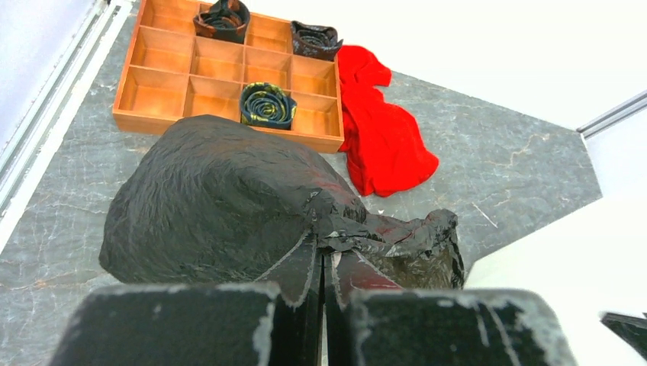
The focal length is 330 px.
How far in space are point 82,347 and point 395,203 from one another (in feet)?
1.911

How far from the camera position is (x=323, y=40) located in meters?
0.644

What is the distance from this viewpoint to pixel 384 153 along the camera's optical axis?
22.94 inches

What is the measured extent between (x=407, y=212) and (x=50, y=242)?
0.524 m

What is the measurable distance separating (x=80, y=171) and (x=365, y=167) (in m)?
0.418

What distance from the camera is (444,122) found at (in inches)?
28.43

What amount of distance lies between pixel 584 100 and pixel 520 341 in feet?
3.363

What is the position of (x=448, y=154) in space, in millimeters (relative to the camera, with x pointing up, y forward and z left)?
(62, 687, -249)

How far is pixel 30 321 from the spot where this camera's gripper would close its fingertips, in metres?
0.427

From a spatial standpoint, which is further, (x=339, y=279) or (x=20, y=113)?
(x=20, y=113)

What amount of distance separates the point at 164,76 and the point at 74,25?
0.209 metres

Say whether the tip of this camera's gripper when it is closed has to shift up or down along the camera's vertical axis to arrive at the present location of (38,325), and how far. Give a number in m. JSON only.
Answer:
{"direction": "down", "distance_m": 0.143}

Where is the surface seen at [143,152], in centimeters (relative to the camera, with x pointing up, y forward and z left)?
(4.8, 49.1, 27.9)

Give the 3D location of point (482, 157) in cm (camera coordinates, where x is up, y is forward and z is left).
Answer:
(5.8, 71.6, -33.5)

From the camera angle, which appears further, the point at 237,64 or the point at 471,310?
the point at 237,64

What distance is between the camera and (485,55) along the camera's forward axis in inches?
28.30

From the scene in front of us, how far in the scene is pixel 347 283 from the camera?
0.078 meters

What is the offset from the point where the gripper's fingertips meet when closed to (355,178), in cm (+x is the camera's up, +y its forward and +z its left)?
(2.8, 42.3, -4.9)

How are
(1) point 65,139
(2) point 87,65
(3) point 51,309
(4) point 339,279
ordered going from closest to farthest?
1. (4) point 339,279
2. (3) point 51,309
3. (1) point 65,139
4. (2) point 87,65

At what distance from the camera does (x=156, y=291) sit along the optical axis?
3.4 cm

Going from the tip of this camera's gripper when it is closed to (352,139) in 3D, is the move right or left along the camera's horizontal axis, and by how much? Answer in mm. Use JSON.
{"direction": "right", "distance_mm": 43}

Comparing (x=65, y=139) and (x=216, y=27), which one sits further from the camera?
(x=216, y=27)

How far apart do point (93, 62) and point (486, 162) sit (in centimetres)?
76.0

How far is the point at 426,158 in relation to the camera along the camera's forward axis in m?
0.630

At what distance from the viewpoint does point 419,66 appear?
2.466ft

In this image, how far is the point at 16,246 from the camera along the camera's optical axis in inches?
15.60

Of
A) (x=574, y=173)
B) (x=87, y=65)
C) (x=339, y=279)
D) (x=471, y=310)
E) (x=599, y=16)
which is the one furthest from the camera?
(x=574, y=173)
